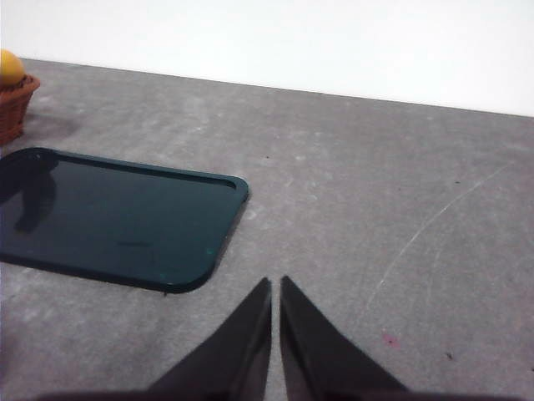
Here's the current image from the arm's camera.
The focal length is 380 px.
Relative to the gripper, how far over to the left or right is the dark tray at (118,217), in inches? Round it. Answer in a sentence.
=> Centering the tool tip on the dark tray at (118,217) calls for a sideways translation of 5 in to the left.
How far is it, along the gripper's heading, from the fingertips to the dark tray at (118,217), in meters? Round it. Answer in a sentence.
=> Only counting the approach direction, the dark tray at (118,217) is forward of the fingertip plane by 0.20 m.
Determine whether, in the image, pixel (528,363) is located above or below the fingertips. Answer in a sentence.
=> Pixel (528,363) appears below the fingertips in the image.
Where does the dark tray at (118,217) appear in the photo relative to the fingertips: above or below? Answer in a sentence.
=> The dark tray at (118,217) appears above the fingertips in the photo.
